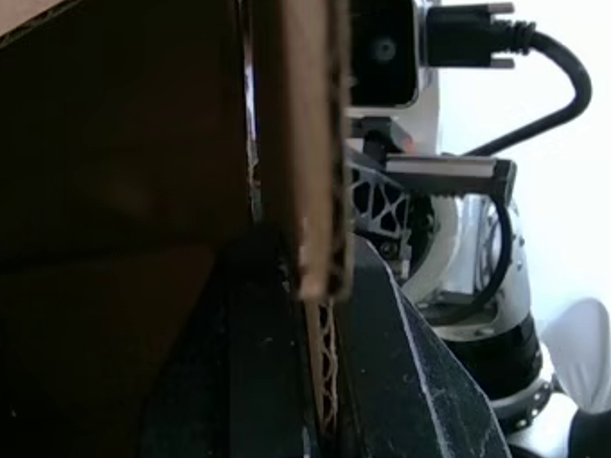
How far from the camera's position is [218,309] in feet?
0.24

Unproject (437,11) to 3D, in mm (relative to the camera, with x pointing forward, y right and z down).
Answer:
(233, 42, -70)

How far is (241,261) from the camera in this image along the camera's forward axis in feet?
0.26

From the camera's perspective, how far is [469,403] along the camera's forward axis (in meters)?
0.07

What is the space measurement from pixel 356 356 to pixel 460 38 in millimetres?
183

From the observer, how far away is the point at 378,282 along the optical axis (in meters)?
0.08

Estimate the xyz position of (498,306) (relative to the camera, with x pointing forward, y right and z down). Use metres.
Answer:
(0.327, 0.084, 0.033)

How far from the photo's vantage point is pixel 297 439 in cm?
6.2

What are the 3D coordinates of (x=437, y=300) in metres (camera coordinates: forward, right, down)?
(0.308, 0.054, 0.029)

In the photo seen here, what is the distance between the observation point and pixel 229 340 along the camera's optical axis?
0.231ft

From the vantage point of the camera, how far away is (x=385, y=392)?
0.216ft

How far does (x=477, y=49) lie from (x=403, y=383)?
0.18 meters

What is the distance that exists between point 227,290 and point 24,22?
0.112 feet

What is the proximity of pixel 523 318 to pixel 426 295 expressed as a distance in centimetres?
7.8

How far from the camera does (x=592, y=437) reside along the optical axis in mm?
373

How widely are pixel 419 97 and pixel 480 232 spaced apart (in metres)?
0.09

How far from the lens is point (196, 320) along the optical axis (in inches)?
2.92
